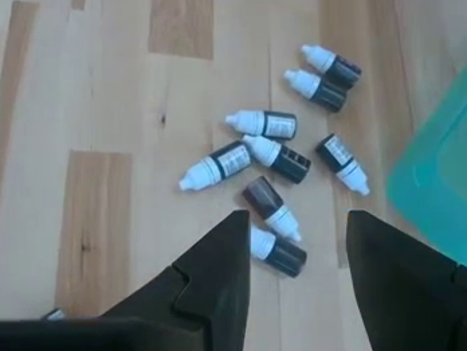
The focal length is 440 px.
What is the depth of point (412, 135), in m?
0.35
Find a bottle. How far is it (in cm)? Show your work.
Pixel: (332, 151)
Edges: (322, 140), (369, 192)
Size in the image = √((369 - 322)² + (192 - 140)²) = 70 px
Physical size ≈ 5.1 cm
Distance from the camera = focal length × physical size / size in the image = 440 × 5.1 / 70 = 32.1 cm
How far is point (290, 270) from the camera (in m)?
0.27
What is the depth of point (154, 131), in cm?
28.7
